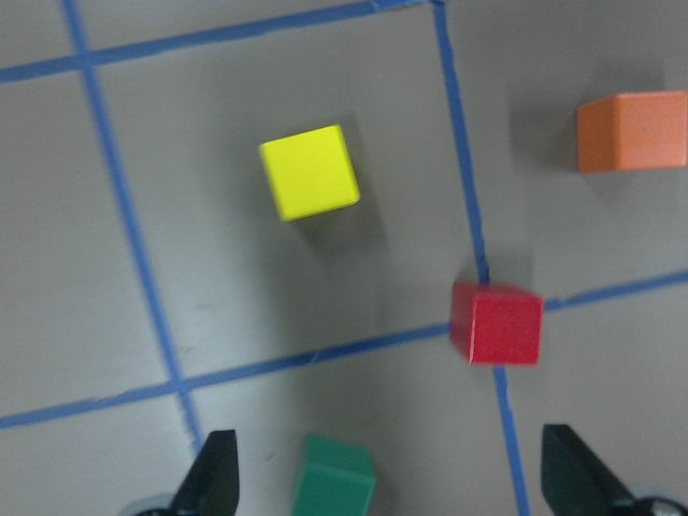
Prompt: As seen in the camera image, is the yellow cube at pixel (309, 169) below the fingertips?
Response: no

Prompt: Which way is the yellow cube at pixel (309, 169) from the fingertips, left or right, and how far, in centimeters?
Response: left: 4 centimeters

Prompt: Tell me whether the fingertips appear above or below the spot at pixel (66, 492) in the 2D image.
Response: above

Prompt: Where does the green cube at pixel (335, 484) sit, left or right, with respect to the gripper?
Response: left

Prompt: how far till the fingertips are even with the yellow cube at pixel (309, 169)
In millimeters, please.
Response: 161 millimeters

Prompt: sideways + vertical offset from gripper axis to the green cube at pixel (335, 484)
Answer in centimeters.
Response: left: 2 centimeters / down: 11 centimeters

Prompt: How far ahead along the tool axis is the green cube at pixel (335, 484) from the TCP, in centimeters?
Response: 17 centimeters

